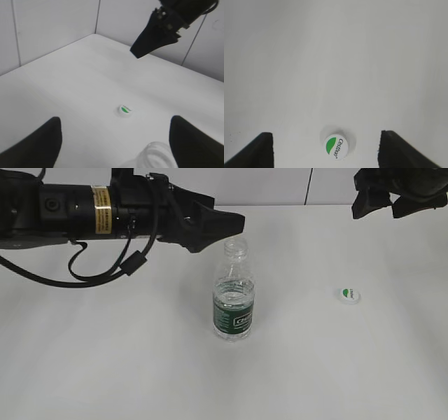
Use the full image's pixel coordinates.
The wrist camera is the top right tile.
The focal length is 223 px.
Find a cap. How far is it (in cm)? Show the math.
Pixel: (335, 147)
Opposite edges: (328, 135), (345, 156)
Size in pixels = sqrt((345 - 328)^2 + (156 - 135)^2) = 27 px
Actual size: about 3.0 cm
Distance = focal length * actual size / size in pixels = 223 * 3.0 / 27 = 24.8 cm
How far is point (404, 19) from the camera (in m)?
0.276
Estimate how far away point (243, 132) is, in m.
0.285
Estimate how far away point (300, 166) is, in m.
0.274
